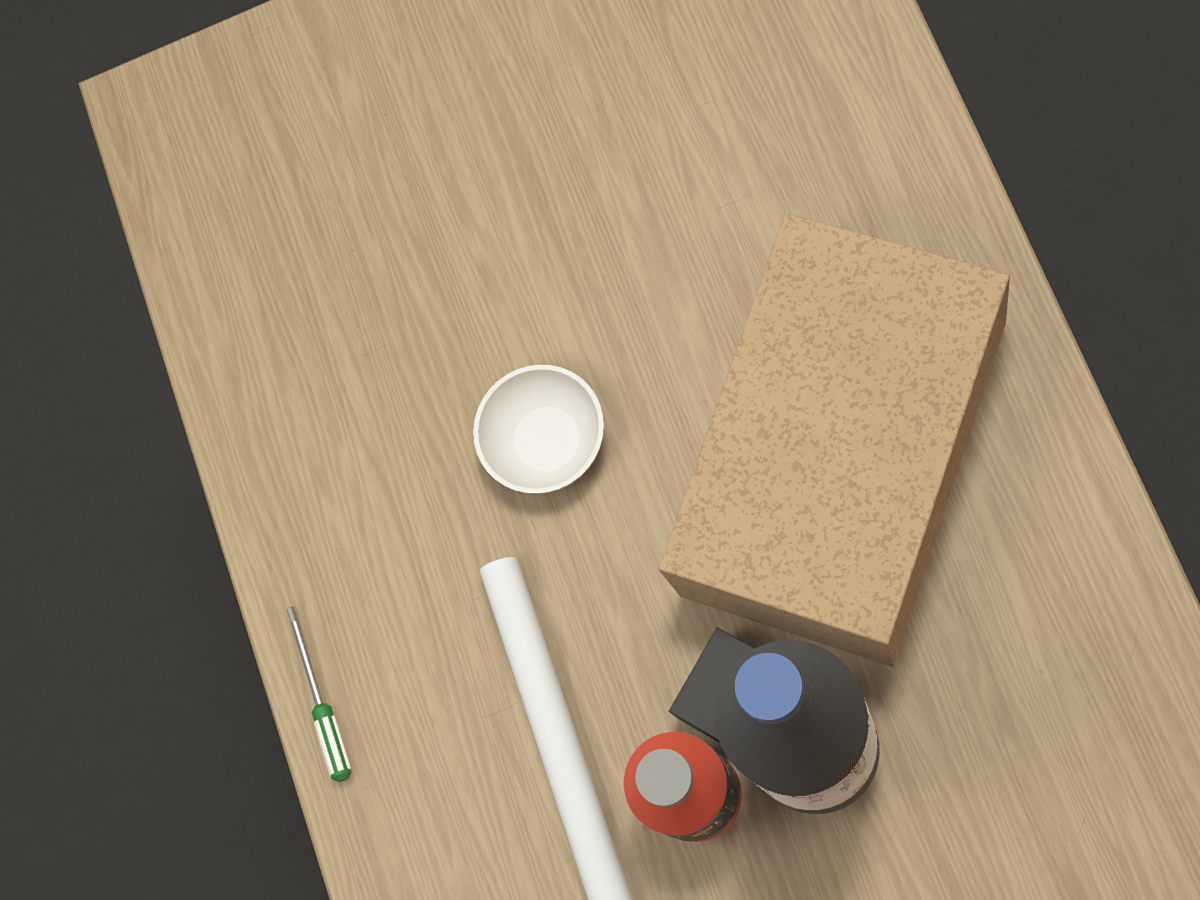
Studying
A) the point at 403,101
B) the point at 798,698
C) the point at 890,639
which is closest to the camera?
the point at 798,698

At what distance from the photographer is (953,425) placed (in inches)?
42.17

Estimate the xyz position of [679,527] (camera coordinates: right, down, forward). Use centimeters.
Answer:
(4.5, 4.4, 108.5)

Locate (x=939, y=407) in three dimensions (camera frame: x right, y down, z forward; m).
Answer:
(0.192, -0.024, 1.075)

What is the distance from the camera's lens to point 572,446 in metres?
1.203

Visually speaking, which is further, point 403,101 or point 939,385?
point 403,101

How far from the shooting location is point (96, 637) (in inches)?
85.69

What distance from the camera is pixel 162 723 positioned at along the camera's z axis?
2.137 metres

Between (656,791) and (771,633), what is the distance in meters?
0.173

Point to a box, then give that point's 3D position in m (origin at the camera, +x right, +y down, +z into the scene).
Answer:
(837, 437), at (0.135, -0.007, 1.081)

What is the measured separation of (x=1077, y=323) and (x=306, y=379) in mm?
1083

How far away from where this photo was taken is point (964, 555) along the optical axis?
114.6 cm

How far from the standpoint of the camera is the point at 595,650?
1.172 metres

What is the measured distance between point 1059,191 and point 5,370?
1.251 meters

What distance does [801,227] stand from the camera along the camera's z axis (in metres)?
1.116

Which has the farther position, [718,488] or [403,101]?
[403,101]

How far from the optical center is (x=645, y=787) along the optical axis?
1.017 m

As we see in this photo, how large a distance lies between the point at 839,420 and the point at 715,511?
8.8 cm
